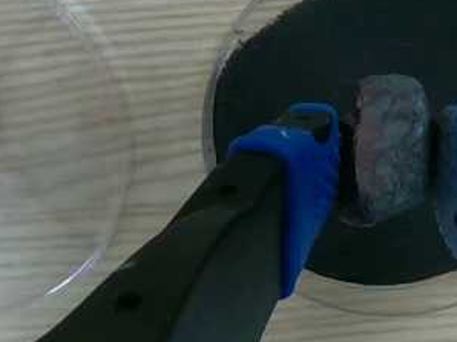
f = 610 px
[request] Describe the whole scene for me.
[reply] A black gripper finger with a blue ribbed cover extends from the lower left over a light wood-grain surface. Next to its tip is a rough, greyish-pink lump on a dark round area with a clear rim, and a similar bluish piece is cut off at the right edge. Part of a clear round dish or lid is visible on the left.
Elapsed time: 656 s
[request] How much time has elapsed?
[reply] 656 s
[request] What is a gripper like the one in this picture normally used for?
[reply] Grasping and moving objects
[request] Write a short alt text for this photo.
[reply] A black gripper with a blue tip reaches toward a rough, greyish lump on a dark round surface.
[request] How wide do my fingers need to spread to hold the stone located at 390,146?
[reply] Around 17 mm, I'd say.
